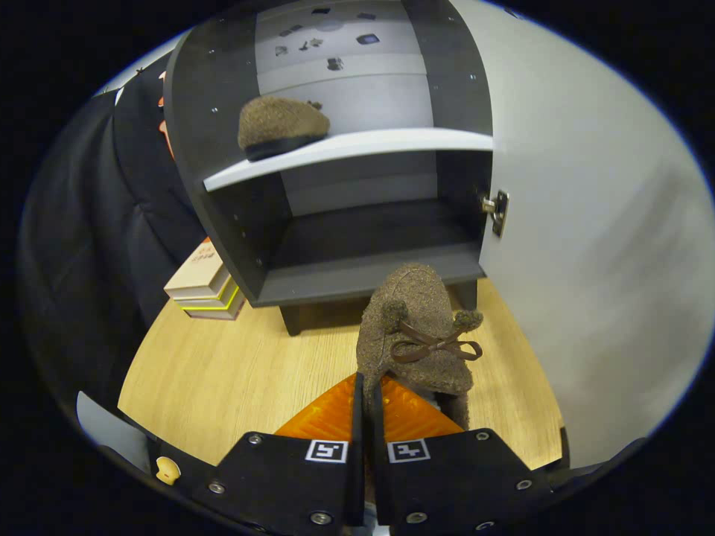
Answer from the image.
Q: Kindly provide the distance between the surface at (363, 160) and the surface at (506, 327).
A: 48.3 cm.
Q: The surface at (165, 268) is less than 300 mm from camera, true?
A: No.
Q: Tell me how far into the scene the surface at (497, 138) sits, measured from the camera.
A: 20.3 cm.
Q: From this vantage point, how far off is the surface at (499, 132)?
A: 19.4 cm.
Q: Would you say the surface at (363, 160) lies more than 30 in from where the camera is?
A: No.
